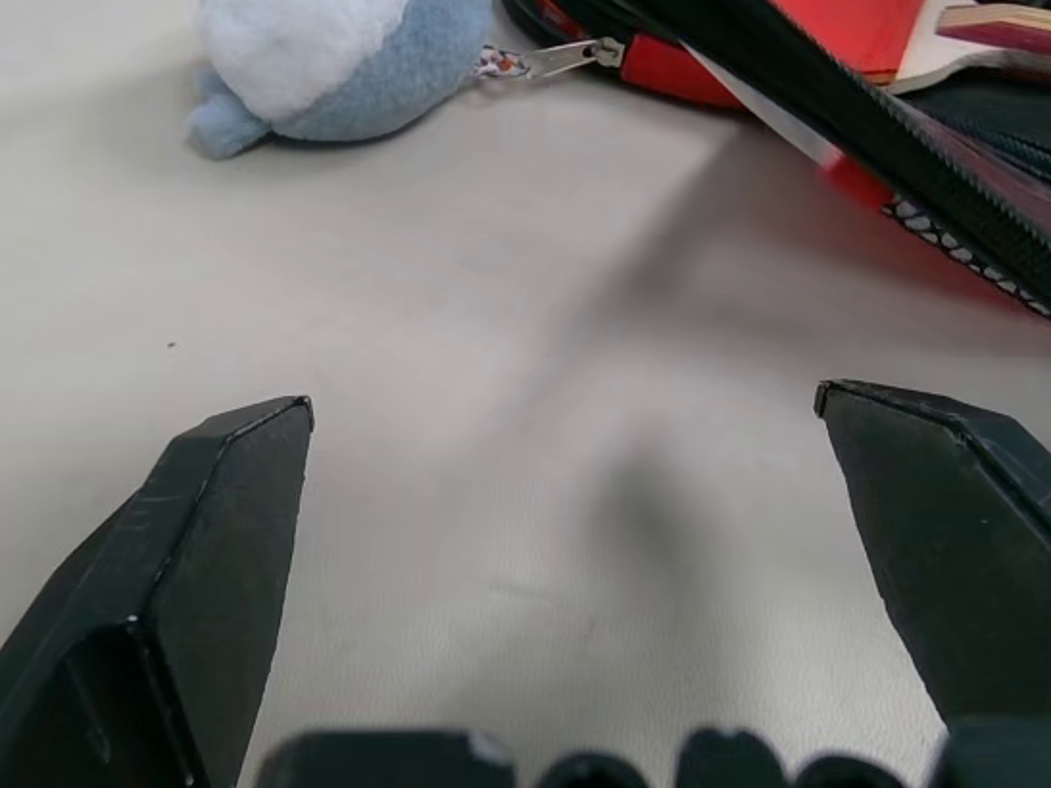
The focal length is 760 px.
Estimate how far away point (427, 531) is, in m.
0.126
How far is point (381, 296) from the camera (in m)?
0.166
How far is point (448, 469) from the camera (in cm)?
13.5
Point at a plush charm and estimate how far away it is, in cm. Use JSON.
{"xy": [344, 14], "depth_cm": 17.6}
